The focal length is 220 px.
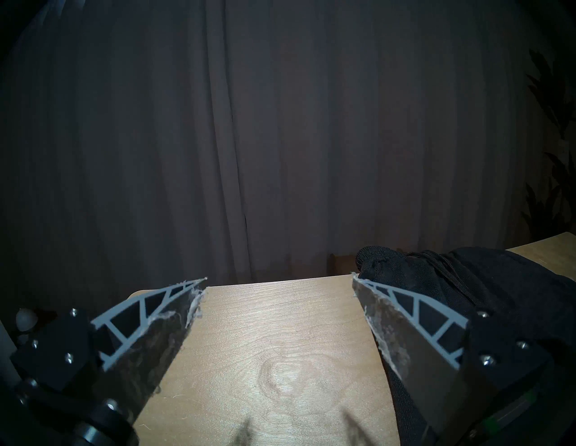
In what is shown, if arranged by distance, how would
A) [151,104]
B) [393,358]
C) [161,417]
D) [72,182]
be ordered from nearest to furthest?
[393,358] → [161,417] → [151,104] → [72,182]

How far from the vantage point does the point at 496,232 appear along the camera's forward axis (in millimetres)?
1059

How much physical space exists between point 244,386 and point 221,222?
861 millimetres

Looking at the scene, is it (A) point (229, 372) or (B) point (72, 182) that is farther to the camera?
(B) point (72, 182)

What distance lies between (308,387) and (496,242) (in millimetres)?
1492

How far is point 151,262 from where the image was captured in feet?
3.465

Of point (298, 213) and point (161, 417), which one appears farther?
point (298, 213)

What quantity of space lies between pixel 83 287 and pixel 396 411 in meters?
1.610

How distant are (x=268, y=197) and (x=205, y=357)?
812mm

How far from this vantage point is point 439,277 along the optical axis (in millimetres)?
340

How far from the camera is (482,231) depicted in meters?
1.059

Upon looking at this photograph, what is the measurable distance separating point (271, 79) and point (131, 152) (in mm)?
685

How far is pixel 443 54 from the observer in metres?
0.793

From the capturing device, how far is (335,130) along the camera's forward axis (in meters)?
0.947

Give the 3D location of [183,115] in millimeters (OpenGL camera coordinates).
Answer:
(-423, 444, -857)

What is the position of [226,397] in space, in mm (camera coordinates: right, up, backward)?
(-60, -179, -199)

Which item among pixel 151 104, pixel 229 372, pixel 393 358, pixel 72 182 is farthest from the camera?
pixel 72 182

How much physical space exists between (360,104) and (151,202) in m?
1.040

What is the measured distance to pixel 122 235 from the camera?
100.1 cm

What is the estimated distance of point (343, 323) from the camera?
0.288 metres

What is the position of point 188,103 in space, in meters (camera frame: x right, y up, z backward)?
(-0.399, 0.488, -0.843)

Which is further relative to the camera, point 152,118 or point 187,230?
point 187,230

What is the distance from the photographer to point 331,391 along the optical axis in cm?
20.1
